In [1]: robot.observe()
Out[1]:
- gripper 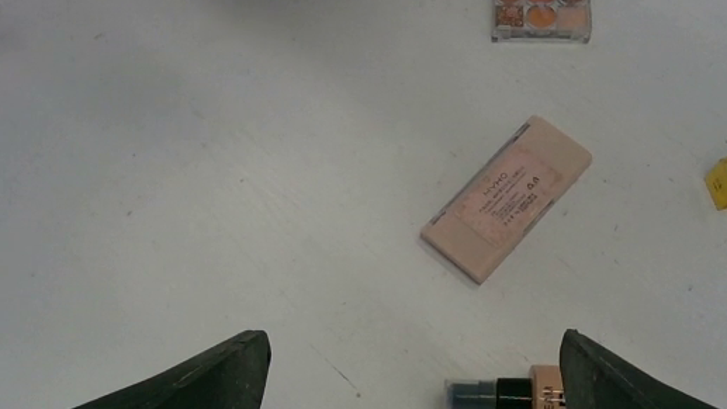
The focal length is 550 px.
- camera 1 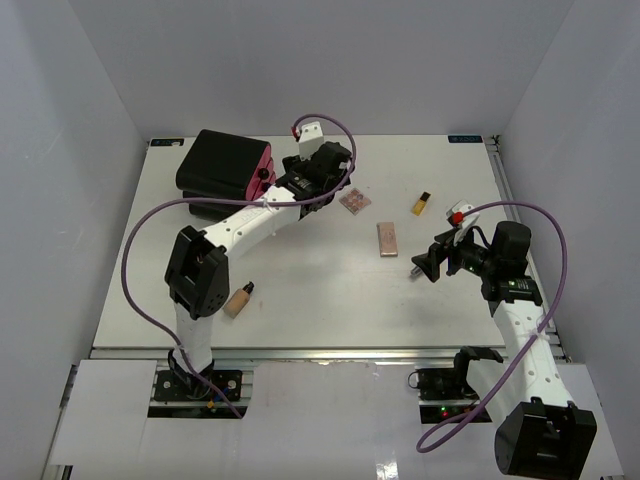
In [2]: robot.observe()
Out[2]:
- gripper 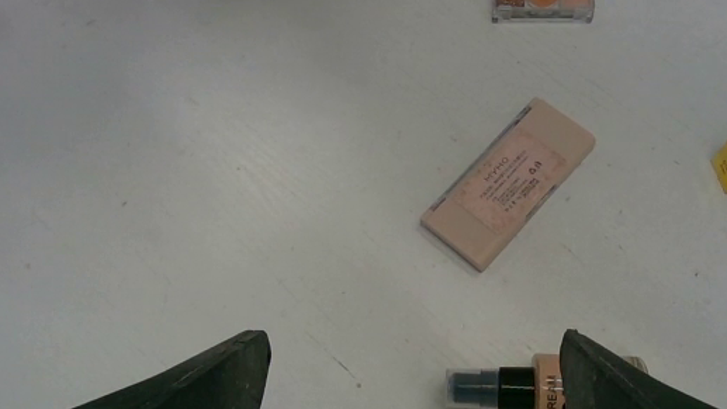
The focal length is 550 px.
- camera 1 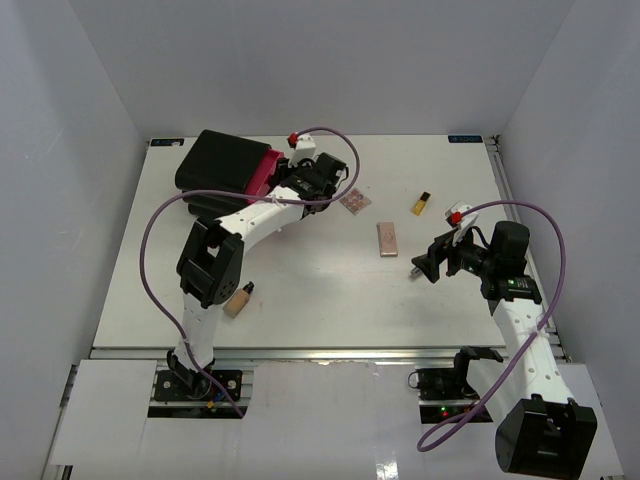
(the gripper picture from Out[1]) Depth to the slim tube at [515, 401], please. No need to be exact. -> 268mm
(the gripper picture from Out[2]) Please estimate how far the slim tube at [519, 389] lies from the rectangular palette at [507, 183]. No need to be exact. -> 119mm
